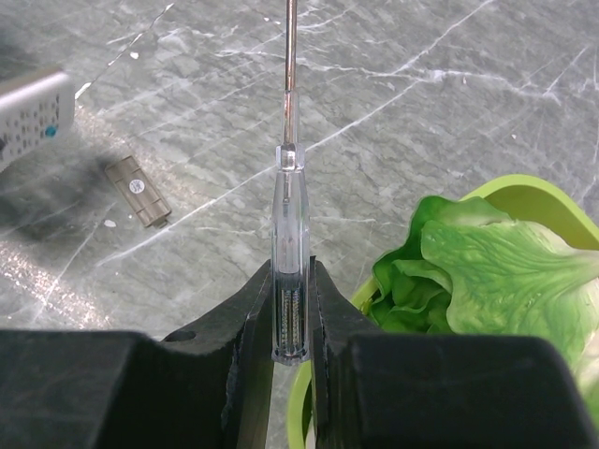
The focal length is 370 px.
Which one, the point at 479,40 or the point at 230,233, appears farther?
the point at 479,40

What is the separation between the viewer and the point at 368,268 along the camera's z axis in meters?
0.32

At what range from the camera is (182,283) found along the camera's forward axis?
0.28 metres

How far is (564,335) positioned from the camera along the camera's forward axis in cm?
19.8

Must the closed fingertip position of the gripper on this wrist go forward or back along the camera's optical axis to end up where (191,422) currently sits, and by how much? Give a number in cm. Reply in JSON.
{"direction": "back", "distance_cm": 10.1}

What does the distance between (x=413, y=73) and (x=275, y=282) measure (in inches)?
12.31

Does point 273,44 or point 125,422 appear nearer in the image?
point 125,422

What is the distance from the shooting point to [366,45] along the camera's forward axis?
357 millimetres

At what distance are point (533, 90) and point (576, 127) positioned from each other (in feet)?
0.21

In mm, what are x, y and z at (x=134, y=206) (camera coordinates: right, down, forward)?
(-132, -12, 282)

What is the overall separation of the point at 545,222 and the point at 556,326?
0.394ft

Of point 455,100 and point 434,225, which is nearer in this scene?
point 434,225

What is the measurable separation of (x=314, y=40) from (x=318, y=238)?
0.615ft

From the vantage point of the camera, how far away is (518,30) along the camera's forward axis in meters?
0.40

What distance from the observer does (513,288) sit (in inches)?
7.42

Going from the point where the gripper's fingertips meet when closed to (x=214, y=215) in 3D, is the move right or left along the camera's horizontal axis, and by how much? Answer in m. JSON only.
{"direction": "left", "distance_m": 0.068}

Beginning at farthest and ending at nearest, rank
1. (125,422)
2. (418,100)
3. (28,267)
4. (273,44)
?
(418,100) → (273,44) → (28,267) → (125,422)

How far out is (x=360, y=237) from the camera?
0.32 m

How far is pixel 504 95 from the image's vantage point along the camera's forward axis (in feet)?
1.26

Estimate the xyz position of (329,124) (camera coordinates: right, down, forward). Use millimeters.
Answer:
(21, -88, 333)

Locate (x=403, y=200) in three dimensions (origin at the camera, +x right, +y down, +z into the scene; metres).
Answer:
(0.089, -0.020, 0.336)

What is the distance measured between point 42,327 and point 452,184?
356mm

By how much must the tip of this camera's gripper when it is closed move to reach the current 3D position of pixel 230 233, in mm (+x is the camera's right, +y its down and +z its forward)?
(-56, -10, 148)

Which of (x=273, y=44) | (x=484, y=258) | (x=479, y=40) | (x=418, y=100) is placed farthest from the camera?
(x=479, y=40)

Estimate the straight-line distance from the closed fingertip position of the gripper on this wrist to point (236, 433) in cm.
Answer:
8.2

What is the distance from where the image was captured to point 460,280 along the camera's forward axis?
17.9 cm

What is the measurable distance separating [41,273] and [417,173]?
0.32 metres
